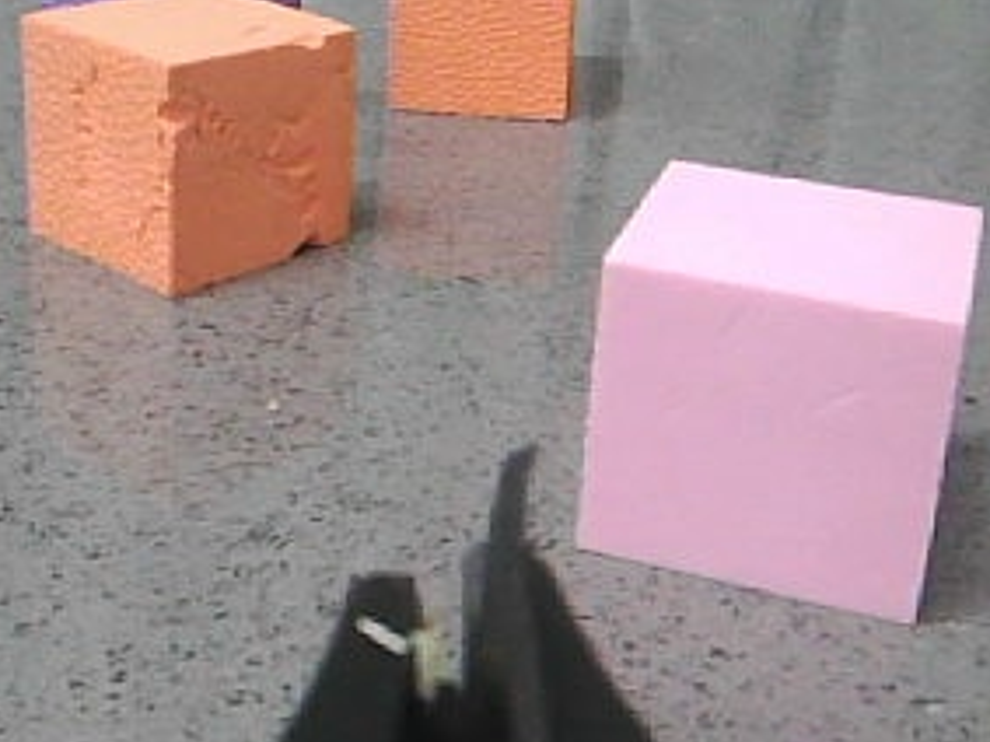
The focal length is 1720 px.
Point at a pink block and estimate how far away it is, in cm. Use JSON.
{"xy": [778, 383], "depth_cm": 29.9}
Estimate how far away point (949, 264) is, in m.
0.31
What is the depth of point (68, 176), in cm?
44.1
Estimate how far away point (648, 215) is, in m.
0.32
